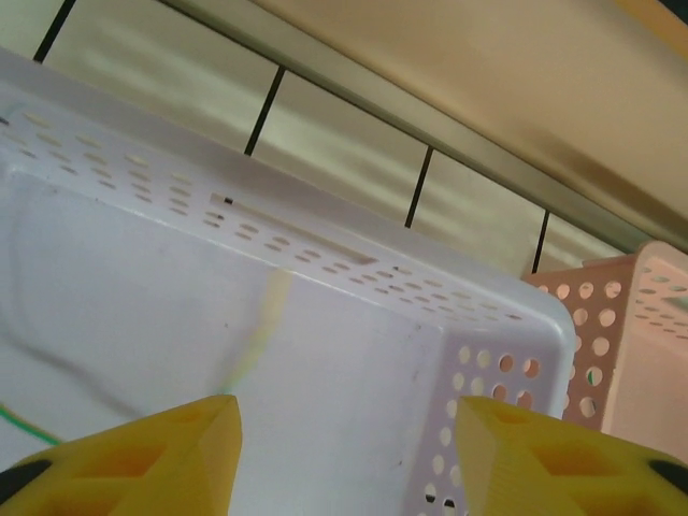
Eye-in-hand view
Q: The surface at 607,253 from the surface at 453,259, distance? Tell me briefly.
A: About 0.215 m apart.
Q: Let me know the depth of the surface at 607,253. Tell me briefly.
A: Roughly 0.313 m from the viewpoint.
Q: Along the viewing direction, how far away is the surface at 530,124? Tell me briefly.
A: About 0.270 m from the camera.
Q: What's the depth of the surface at 650,72 in this frame? Tell me briefly.
A: Around 0.209 m.
Q: Tell me the distance from the camera to the surface at 502,385. Tell me briefly.
A: Looks like 0.213 m.
Q: Tell me if the surface at 382,350 is nearer to the camera than 0.4 m. Write 1 for yes and 0 for no.
A: 1
Q: Depth to the surface at 453,259, please. Tell me briefly.
A: Maybe 0.163 m.
